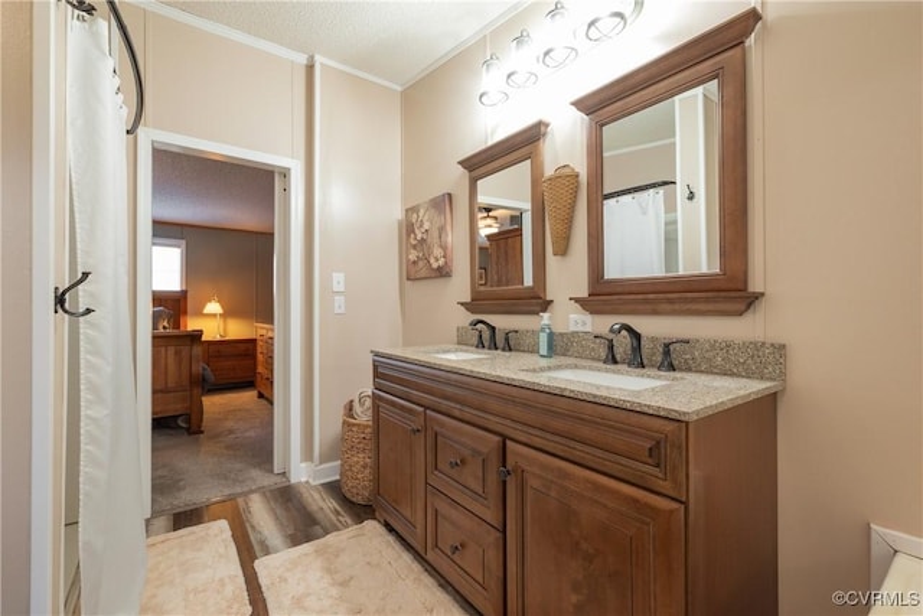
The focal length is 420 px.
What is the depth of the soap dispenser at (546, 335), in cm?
185.2
